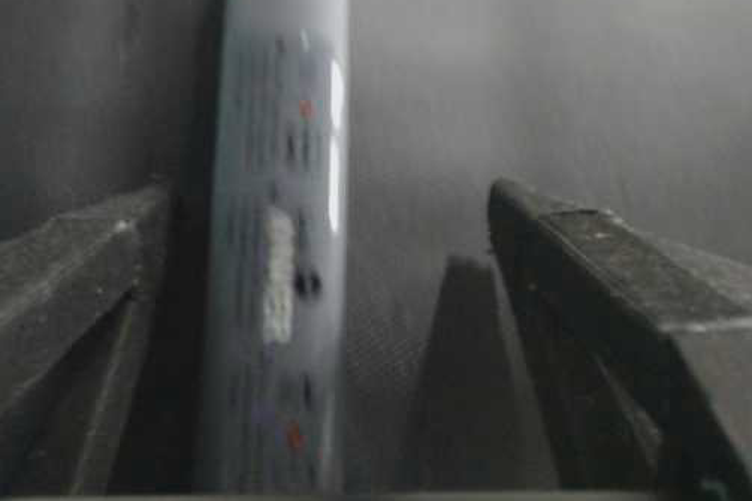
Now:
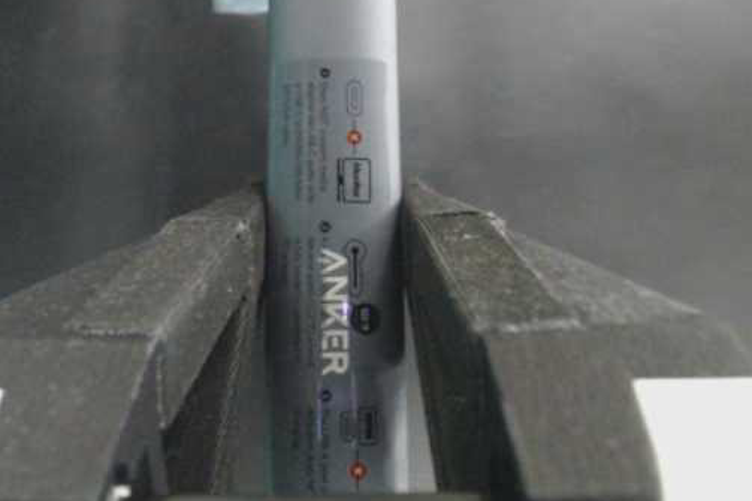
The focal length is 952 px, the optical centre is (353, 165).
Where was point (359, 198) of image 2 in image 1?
moved
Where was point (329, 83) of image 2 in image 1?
moved
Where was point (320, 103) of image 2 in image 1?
moved
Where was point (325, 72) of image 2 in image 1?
moved
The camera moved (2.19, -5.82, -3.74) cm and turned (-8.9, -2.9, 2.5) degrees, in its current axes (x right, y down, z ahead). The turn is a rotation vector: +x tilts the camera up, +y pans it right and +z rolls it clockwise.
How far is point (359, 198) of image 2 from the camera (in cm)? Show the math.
In image 1: it moved, so can't triangulate
Depth by eye ≈ 14.9 cm
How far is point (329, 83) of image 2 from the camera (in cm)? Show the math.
In image 1: it moved, so can't triangulate
Depth by eye ≈ 15.2 cm
